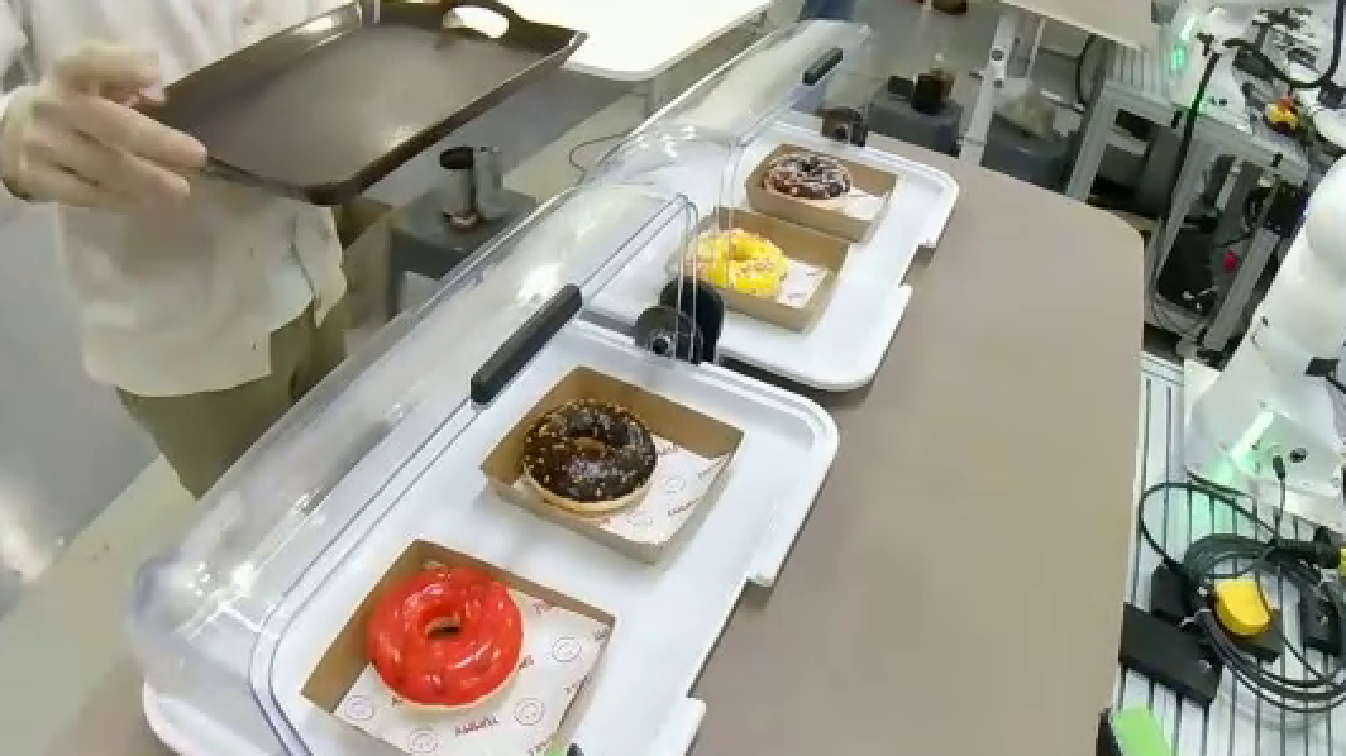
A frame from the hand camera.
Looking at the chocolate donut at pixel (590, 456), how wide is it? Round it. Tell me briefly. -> Around 9cm across.
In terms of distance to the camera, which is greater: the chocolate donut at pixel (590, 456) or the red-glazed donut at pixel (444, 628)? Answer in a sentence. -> The more distant is the chocolate donut.
